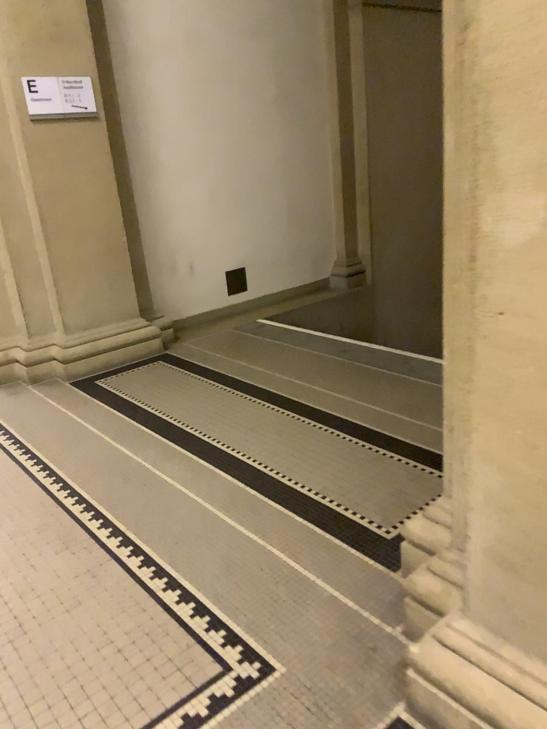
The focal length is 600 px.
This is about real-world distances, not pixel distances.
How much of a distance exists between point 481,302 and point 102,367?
330 centimetres

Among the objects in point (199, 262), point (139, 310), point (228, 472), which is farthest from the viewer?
point (199, 262)

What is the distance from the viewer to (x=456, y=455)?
156 cm

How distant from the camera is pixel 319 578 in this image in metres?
1.88

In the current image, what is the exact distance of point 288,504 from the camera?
7.56 ft

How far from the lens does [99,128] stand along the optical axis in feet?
12.4

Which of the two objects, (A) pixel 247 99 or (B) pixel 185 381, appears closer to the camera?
(B) pixel 185 381

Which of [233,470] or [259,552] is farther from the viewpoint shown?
[233,470]

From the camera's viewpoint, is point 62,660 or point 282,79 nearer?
point 62,660

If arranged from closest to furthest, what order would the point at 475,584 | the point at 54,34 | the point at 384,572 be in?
the point at 475,584, the point at 384,572, the point at 54,34

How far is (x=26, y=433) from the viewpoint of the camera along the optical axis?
3189 millimetres

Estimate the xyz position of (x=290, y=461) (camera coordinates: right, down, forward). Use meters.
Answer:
(0.08, 0.45, 2.61)

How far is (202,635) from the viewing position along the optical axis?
1704 millimetres

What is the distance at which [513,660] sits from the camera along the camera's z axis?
1207 mm

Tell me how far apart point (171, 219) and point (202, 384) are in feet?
5.17

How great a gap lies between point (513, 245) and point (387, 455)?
1.70 meters

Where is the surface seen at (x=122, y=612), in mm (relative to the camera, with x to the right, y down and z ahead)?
(-455, 778, 1828)

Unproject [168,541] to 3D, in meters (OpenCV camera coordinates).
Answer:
(-0.37, 0.66, 2.15)

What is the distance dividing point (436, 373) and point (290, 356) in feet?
3.14

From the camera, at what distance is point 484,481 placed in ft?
3.86

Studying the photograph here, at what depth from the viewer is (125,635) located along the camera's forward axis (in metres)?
1.74

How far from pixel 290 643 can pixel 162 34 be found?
4077 millimetres

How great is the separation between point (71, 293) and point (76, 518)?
76.6 inches
